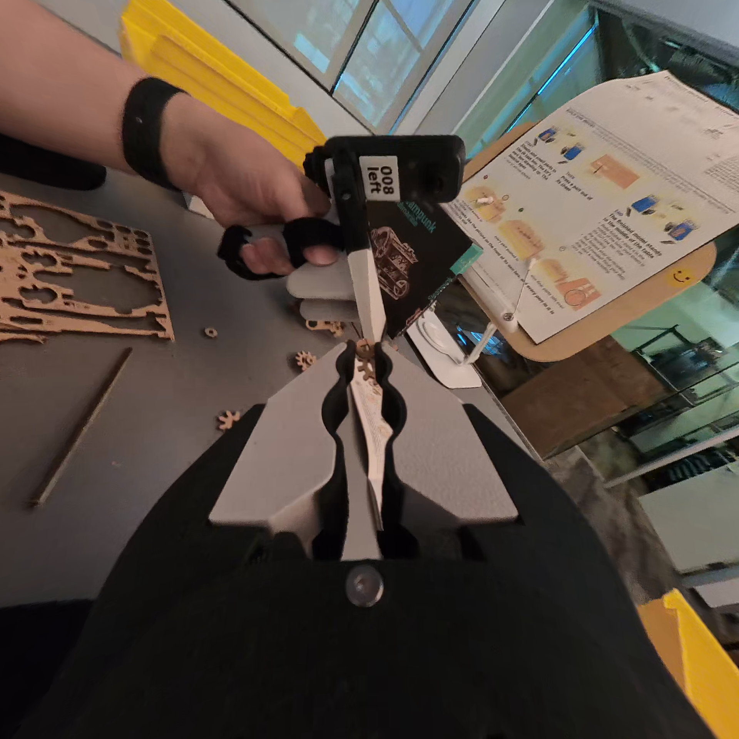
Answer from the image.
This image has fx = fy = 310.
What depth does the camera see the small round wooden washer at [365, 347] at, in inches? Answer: About 6.1 in.
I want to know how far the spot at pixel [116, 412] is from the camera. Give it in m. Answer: About 0.182 m.
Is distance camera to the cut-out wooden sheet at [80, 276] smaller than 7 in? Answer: No.
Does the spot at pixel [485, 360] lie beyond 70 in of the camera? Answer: Yes.
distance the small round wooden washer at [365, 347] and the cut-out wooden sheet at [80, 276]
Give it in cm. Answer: About 22.0 cm.
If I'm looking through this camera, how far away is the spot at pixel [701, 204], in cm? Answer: About 35.4 cm.
